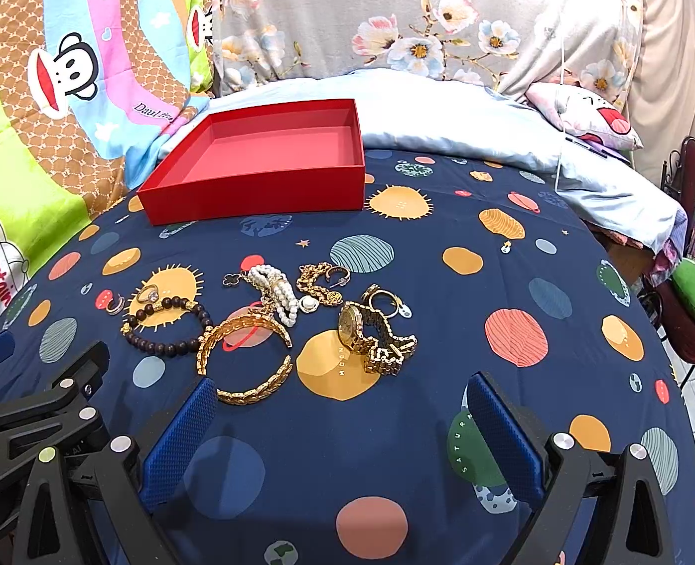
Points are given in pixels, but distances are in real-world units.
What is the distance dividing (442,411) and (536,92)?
1.23 meters

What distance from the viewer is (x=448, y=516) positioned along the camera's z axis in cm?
10.0

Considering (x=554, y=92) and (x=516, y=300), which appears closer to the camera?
(x=516, y=300)

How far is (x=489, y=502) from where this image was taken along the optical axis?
0.336 ft

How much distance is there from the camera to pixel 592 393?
0.452 feet

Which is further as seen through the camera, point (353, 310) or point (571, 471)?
point (353, 310)

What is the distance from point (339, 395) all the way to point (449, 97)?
1052 mm

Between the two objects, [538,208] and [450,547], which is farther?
[538,208]

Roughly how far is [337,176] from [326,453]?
0.22m

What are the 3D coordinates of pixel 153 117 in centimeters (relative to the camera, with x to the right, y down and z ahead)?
(-42.5, -36.8, 50.9)

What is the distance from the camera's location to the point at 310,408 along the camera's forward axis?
0.14 metres

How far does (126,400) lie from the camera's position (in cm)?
13.9

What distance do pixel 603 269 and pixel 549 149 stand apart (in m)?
0.33

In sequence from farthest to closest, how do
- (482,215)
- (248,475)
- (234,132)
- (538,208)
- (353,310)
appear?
(234,132), (538,208), (482,215), (353,310), (248,475)

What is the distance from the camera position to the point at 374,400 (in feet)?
0.49

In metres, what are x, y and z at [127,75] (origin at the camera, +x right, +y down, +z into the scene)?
(-0.527, -0.509, 0.473)

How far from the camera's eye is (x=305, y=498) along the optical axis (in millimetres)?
110

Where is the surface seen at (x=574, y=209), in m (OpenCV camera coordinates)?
(0.412, -0.136, 0.438)

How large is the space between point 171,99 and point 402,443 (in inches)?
32.75

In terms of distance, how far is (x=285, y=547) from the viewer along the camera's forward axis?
0.09 m

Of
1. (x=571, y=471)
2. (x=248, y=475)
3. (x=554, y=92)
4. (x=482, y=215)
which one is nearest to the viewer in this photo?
(x=571, y=471)

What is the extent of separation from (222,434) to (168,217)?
0.25m

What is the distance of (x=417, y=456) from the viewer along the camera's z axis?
0.12 m
